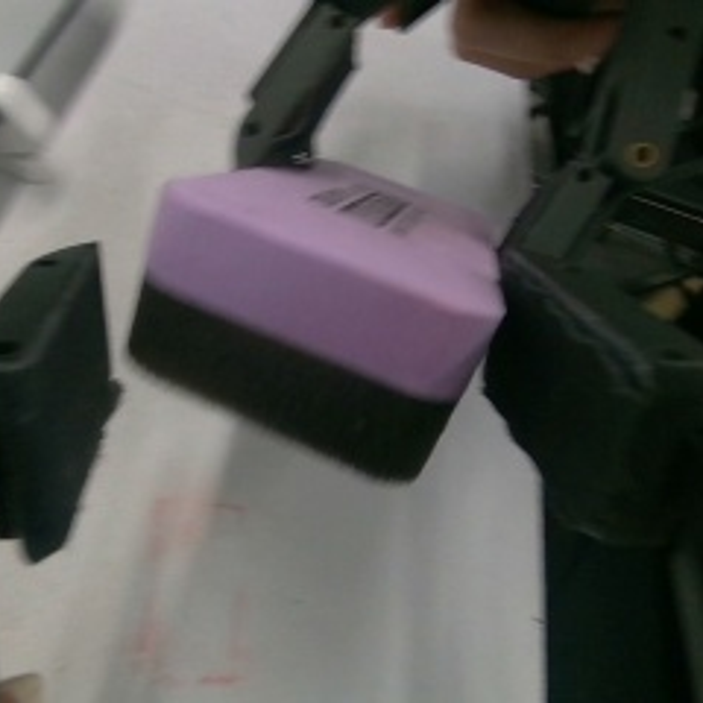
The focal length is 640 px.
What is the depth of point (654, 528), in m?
0.071
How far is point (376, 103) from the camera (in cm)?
28.1
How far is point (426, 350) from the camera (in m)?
0.094
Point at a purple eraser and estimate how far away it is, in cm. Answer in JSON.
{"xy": [344, 265], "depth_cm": 9.6}
